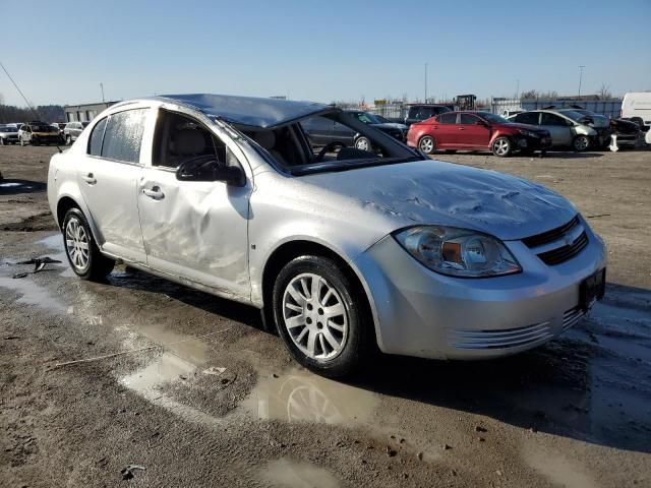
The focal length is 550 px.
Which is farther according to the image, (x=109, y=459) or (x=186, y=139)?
(x=186, y=139)

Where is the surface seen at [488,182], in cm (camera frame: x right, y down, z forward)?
(108, -41, 364)

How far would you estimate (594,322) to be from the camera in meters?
4.07

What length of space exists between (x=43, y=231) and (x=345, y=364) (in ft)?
21.1

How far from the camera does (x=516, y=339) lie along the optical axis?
2779 millimetres

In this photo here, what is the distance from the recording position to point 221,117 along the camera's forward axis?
3.90m

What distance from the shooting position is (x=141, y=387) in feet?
10.7

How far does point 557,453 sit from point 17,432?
2.65 meters

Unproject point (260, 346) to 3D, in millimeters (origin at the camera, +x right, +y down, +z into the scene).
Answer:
(-445, 704, 3803)

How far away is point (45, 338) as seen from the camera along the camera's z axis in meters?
4.05

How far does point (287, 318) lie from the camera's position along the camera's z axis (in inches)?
133

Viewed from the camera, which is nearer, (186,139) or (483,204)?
(483,204)

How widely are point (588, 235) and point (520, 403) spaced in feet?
4.02

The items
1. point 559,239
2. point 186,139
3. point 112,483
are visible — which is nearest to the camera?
point 112,483

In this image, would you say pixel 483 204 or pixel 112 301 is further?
pixel 112 301

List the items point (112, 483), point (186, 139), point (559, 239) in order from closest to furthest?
point (112, 483) → point (559, 239) → point (186, 139)

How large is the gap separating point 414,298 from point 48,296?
3702 millimetres

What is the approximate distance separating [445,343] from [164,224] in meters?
2.27

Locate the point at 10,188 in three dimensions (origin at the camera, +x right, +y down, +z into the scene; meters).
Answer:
(-7.38, -1.30, 12.93)

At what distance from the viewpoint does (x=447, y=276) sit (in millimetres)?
2756

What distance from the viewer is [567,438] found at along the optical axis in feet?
8.66

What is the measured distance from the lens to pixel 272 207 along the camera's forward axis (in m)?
3.35

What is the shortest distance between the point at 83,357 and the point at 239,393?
1259 millimetres
